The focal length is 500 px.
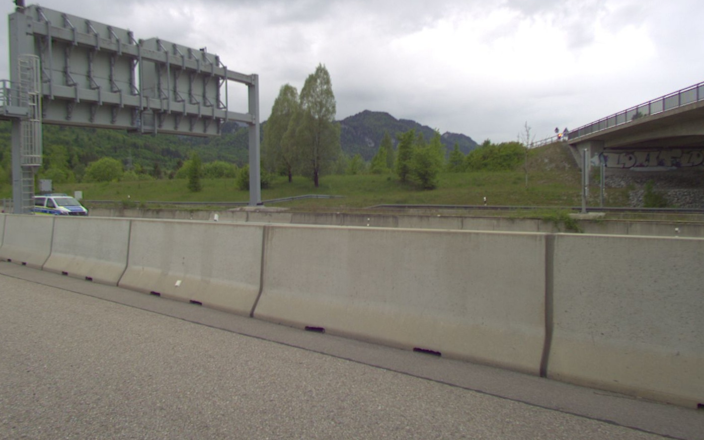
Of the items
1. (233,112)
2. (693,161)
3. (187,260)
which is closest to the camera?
(187,260)

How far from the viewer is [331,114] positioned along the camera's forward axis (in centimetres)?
6136

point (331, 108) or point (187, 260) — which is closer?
point (187, 260)

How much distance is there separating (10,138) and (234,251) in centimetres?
1844

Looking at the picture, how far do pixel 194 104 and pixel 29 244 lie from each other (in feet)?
59.0

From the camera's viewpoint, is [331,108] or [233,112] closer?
[233,112]

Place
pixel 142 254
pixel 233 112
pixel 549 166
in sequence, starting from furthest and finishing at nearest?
pixel 549 166 > pixel 233 112 > pixel 142 254

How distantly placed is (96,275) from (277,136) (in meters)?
58.0

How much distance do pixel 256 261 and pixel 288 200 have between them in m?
46.2

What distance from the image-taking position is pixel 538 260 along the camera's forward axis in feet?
14.5

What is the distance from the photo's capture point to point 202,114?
28318mm

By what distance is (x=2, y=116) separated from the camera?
716 inches

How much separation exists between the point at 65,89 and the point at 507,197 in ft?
130

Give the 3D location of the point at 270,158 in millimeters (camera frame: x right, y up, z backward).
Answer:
(-10901, 7986, -66498)

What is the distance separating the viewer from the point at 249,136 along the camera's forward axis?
107 feet

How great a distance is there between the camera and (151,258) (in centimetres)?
807

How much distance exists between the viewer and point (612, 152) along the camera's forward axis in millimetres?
59172

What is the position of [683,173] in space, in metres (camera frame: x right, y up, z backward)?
(34.46, 4.81, -54.73)

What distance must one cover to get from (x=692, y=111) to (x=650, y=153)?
71.8ft

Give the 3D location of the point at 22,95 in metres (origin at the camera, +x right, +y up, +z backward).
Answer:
(-13.51, 4.91, -19.48)

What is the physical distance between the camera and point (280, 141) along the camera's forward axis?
6586 centimetres

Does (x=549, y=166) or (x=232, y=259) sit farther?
(x=549, y=166)

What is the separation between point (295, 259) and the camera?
6069 mm
